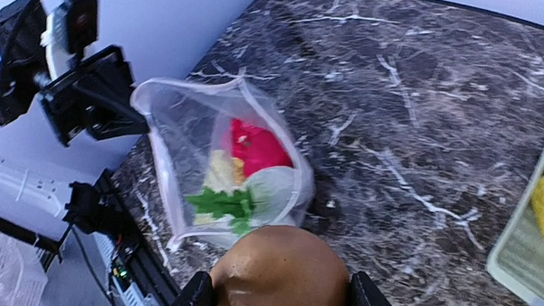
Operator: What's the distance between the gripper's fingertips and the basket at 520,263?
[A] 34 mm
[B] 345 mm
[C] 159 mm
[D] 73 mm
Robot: B
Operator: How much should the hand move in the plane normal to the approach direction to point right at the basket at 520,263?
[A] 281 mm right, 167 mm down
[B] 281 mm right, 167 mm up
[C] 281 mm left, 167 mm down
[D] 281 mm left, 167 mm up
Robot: A
